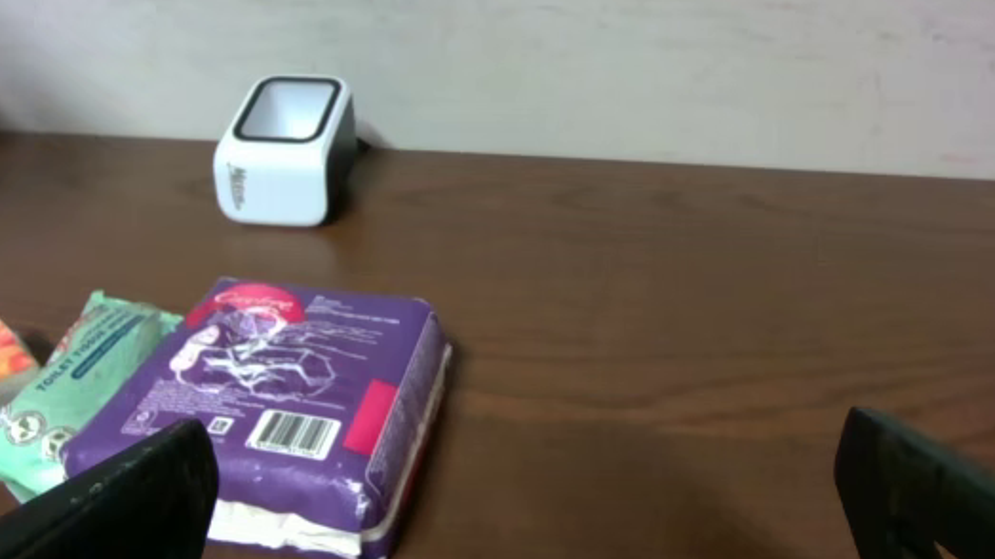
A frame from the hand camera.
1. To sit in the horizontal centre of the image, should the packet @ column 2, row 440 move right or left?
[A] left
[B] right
B
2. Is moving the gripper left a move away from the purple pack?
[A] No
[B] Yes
A
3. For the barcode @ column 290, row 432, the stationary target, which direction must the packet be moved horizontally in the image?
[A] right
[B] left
A
